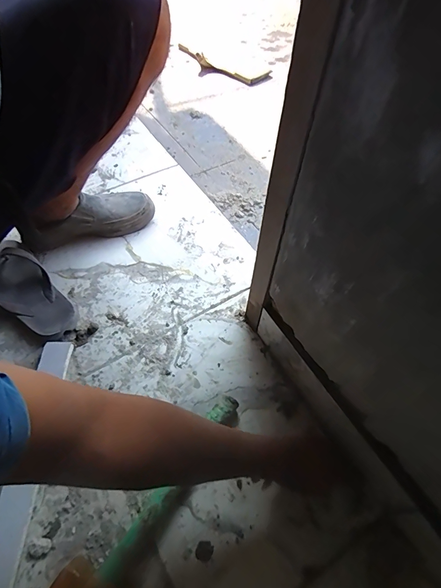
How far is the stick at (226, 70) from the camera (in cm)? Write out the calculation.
Opposite edges: (179, 50), (271, 76)
True size ≈ 34.1 cm
Size in pixels = √((271 - 179)² + (76 - 50)²) = 96 px
Focal length ≈ 350 px
Depth = focal length · true size / size in pixels = 350 · 34.1 / 96 = 124.3 cm
